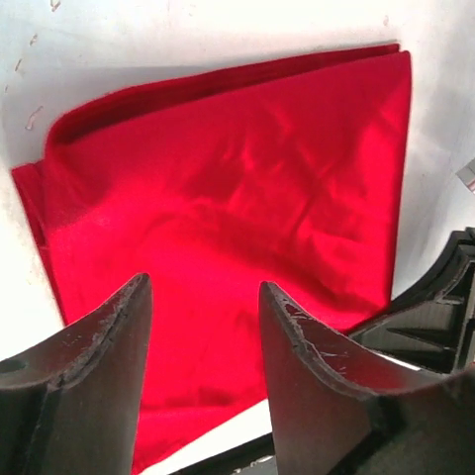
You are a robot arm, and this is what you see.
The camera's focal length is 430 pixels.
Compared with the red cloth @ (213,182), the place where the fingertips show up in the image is lower.
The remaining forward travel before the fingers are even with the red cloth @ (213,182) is 8.4 centimetres.
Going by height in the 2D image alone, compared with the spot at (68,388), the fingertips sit higher.
